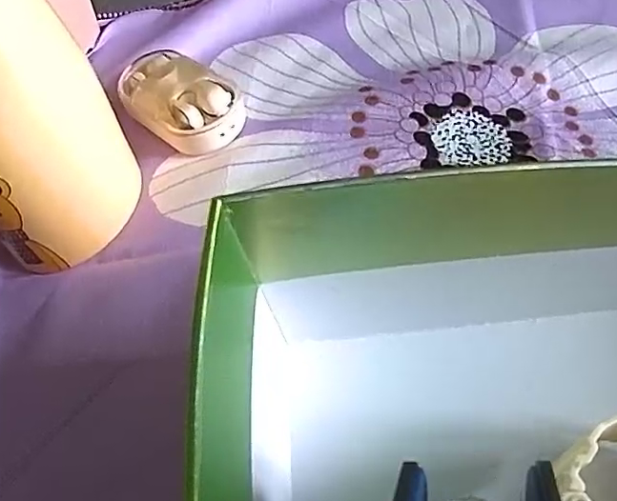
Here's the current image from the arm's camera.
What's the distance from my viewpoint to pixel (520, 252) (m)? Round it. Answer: 0.15 m
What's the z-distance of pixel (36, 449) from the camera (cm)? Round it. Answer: 18 cm
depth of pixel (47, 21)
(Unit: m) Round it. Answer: 0.18 m
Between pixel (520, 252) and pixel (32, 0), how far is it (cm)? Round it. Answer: 18 cm
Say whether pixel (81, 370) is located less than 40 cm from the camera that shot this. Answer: Yes
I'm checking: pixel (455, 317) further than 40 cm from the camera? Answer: No
